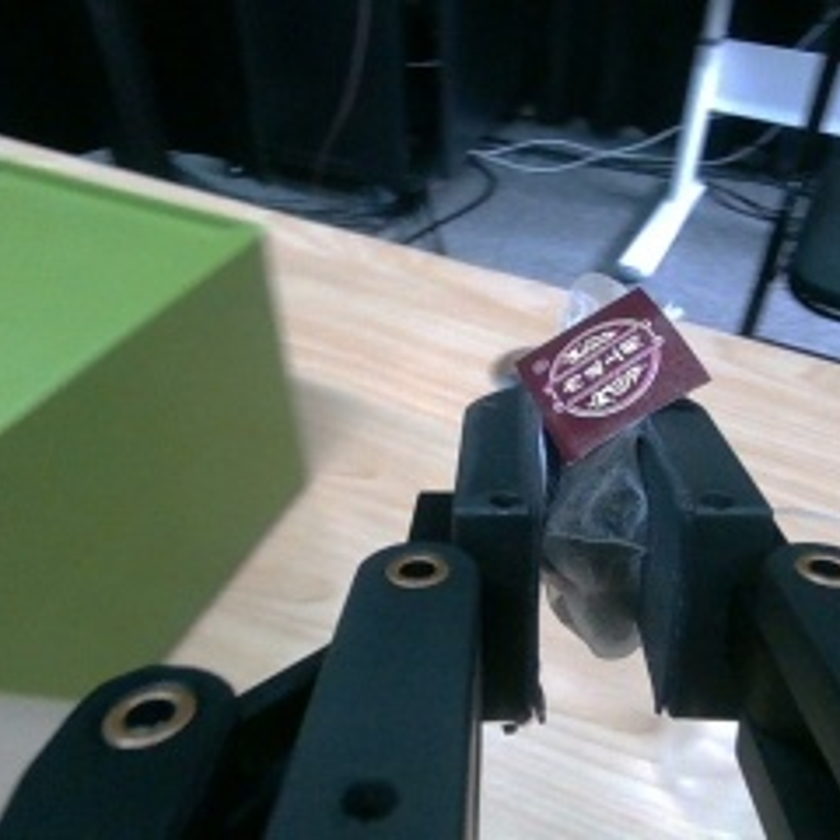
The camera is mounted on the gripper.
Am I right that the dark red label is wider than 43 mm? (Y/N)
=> N
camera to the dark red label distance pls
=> 95 mm
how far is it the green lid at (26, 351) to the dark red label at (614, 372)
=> 188 mm
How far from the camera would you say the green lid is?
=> 211 mm
